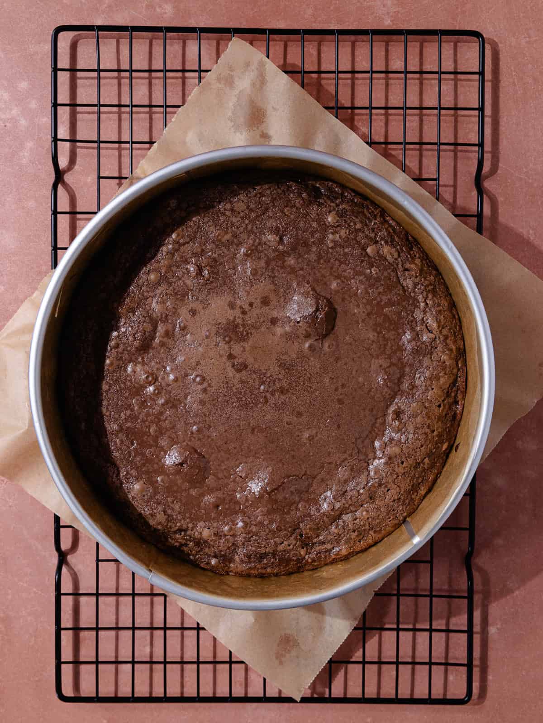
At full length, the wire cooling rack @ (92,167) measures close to four hundred eleven millimetres.
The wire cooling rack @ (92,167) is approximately two hundred sixty-three millimetres in width.
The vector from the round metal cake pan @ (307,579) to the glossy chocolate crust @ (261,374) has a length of one hundred thirteen millimetres.
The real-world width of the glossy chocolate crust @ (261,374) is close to two hundred seventeen millimetres.
